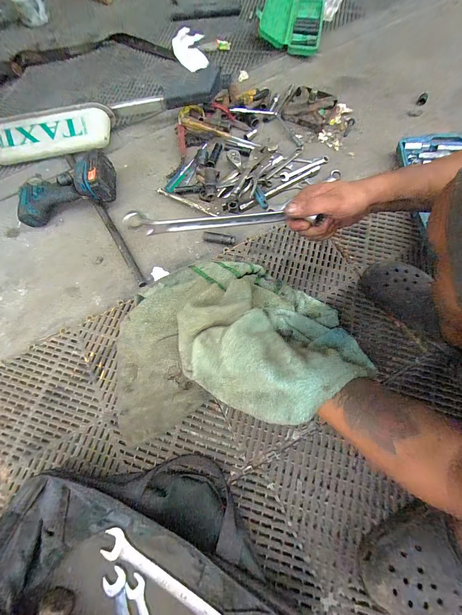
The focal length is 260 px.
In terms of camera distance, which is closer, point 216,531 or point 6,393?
point 216,531

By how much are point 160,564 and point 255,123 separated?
0.997 metres

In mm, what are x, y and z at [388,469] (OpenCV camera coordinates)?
(158, 160, 273)

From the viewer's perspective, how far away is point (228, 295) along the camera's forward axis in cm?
46.8

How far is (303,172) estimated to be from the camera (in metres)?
0.665

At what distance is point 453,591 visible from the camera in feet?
1.278

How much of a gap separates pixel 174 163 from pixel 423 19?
1.036 meters

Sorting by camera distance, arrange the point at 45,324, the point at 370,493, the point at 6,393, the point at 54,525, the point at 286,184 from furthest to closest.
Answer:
the point at 286,184, the point at 45,324, the point at 6,393, the point at 370,493, the point at 54,525

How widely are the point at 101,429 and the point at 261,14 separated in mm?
1193

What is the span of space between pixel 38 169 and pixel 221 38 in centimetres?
71.9

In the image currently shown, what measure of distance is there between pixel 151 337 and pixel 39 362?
0.875 feet

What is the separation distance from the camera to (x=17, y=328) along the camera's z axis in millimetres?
581

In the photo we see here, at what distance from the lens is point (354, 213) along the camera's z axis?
32.7cm

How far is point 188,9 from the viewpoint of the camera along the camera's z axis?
0.911 metres

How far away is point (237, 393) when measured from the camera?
0.425 m

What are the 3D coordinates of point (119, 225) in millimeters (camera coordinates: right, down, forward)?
(-289, -215, 656)

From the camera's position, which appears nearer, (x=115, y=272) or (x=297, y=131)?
(x=115, y=272)

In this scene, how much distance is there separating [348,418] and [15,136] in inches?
38.25

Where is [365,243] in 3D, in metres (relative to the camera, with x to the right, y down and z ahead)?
(0.313, -0.152, 0.598)

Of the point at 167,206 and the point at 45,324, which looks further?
the point at 167,206

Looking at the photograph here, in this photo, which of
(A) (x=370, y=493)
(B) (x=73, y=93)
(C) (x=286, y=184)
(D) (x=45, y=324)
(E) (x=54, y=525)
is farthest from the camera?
(B) (x=73, y=93)

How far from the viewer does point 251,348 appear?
0.376m

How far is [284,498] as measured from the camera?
1.557 ft
